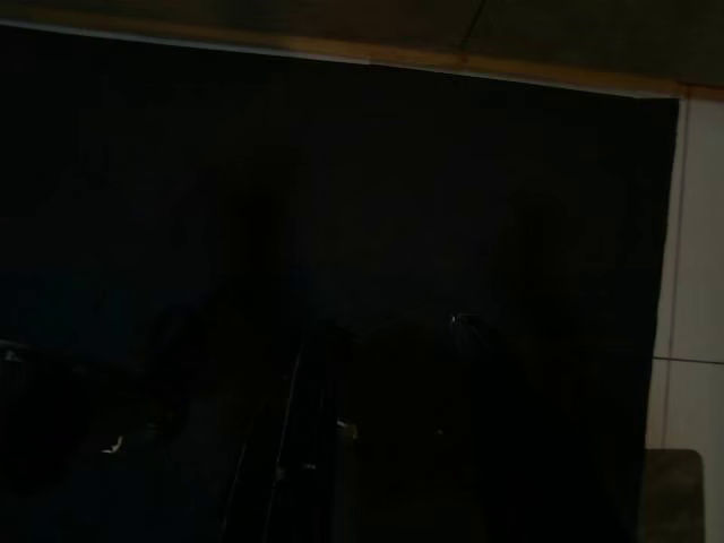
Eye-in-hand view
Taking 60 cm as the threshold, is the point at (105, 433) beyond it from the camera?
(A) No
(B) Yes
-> (A)
